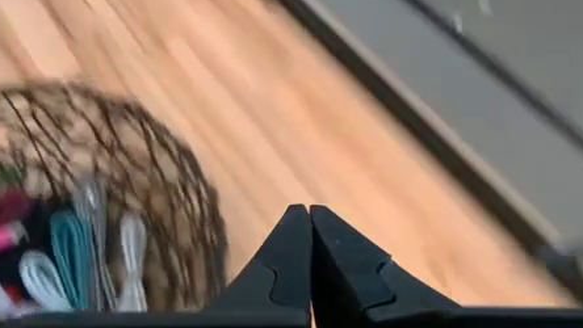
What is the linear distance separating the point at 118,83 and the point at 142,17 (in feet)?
0.341

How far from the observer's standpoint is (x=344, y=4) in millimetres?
1752

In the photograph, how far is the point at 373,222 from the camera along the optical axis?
43.4 centimetres

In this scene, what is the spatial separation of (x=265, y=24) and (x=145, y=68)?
0.531 feet

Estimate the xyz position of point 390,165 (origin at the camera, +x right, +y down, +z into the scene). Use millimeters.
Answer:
(106, 2, 464)

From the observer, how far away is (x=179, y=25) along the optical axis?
0.523 metres

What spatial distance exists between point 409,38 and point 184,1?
4.389 feet

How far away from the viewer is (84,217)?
0.377 m

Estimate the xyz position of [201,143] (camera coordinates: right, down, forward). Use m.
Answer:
(-0.097, -0.022, 0.454)

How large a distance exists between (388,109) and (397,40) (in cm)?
131.2

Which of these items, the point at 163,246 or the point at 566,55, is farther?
the point at 566,55

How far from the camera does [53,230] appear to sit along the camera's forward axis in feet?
1.155

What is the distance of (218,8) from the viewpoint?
21.29 inches

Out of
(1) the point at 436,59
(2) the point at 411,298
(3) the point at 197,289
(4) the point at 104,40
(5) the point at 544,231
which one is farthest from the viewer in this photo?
(1) the point at 436,59

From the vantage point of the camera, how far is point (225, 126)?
465mm

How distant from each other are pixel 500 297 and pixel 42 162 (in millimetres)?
472

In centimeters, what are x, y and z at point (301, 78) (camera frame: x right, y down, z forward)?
(1.1, -10.2, 50.4)

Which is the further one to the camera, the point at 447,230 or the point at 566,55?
the point at 566,55

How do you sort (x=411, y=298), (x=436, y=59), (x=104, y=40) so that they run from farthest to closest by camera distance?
(x=436, y=59), (x=104, y=40), (x=411, y=298)

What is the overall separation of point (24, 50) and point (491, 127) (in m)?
1.481

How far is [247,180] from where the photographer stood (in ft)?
1.445

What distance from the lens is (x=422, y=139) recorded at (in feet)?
1.567

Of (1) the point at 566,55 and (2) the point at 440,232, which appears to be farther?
(1) the point at 566,55
